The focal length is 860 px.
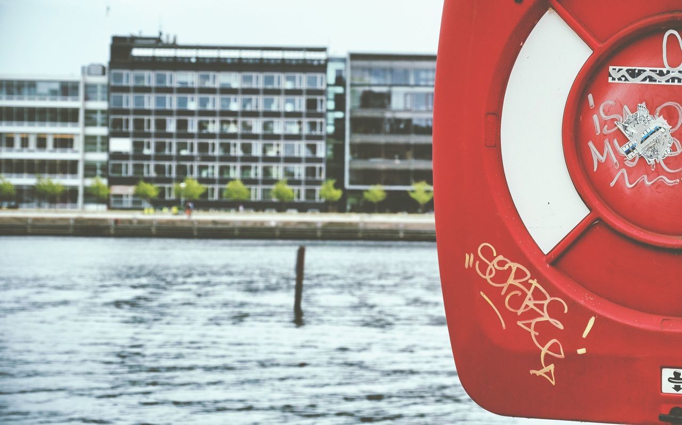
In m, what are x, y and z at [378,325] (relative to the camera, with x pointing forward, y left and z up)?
(19.42, -0.84, -2.56)

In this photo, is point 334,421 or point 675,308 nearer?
point 675,308

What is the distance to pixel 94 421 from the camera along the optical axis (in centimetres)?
999

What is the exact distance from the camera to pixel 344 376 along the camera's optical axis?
12.8m

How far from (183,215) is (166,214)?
1.81 meters

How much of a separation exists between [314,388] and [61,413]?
11.0 feet

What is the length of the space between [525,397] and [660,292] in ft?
1.49

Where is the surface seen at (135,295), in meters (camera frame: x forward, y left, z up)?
(26.78, 6.40, -2.60)

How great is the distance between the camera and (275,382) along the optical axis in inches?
487

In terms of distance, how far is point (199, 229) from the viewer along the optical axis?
62875 millimetres

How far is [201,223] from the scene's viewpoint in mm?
64438

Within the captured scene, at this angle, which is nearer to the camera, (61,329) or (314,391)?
(314,391)

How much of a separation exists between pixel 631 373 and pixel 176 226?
205 ft

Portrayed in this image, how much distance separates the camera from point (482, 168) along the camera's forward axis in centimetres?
232

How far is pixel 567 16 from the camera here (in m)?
2.29

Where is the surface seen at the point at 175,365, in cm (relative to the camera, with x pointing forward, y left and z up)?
(1394, 269, -248)

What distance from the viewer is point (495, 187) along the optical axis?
2320mm

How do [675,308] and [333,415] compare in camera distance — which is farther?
[333,415]

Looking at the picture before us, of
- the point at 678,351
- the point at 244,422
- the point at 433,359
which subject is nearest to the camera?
the point at 678,351

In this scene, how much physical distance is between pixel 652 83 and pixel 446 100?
0.54 m

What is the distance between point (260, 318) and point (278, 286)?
9.75m

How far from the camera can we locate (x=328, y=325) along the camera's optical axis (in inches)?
773

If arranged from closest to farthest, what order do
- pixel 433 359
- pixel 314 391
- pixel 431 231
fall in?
pixel 314 391
pixel 433 359
pixel 431 231
